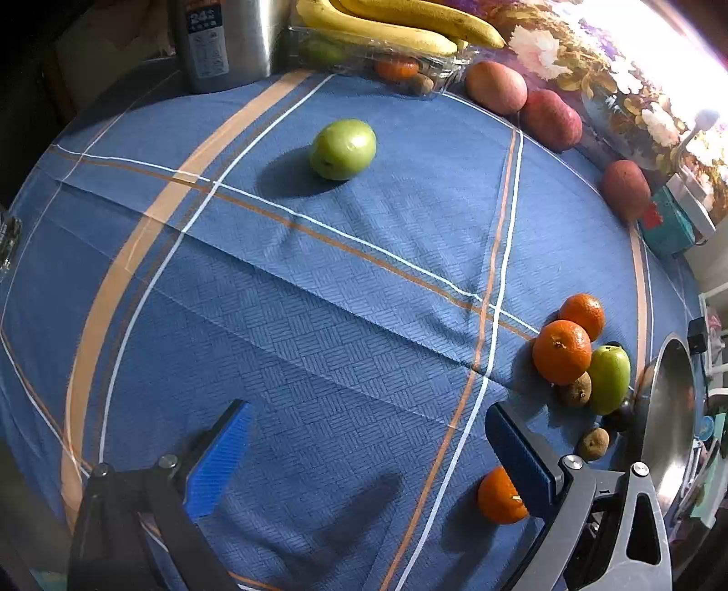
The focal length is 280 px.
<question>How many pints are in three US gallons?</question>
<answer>24 pints</answer>
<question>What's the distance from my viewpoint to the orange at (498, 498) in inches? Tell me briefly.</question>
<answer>Approximately 4.4 inches.</answer>
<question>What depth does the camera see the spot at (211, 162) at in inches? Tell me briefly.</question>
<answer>About 6.1 inches from the camera.</answer>
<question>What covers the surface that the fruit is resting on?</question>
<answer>A blue cloth with orange and white stripes</answer>
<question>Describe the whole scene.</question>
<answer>A dark two-fingered gripper reaches over a table with a blue striped cloth. Fruit is spread around the table, including bananas, oranges, green fruit and reddish fruit. There is also a metal container at the top left, a shiny metal pan or bowl on the right, and a floral pattern at the top right.</answer>
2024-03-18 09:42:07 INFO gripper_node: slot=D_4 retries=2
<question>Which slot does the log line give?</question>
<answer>D_4</answer>
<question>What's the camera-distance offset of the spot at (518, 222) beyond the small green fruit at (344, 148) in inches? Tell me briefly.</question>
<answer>About 1.8 inches further away.</answer>
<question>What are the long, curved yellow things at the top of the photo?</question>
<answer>Bananas</answer>
